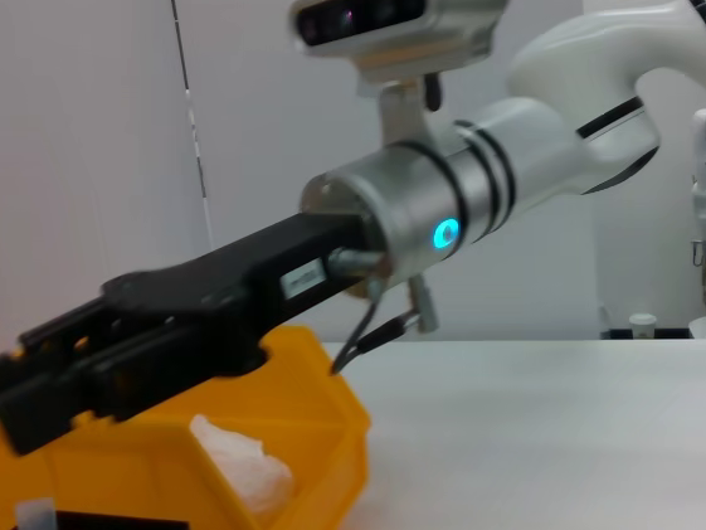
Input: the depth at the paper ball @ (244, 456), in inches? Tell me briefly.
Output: The depth of the paper ball @ (244, 456) is 17.6 inches.
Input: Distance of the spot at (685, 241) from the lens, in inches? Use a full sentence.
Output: The distance from the camera to the spot at (685, 241) comes out to 88.2 inches.
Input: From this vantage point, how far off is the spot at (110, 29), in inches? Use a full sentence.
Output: Relative to the camera, the spot at (110, 29) sits at a depth of 27.1 inches.
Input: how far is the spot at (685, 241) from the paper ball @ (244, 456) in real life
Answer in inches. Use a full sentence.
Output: The vector from the paper ball @ (244, 456) to the spot at (685, 241) has a length of 81.7 inches.
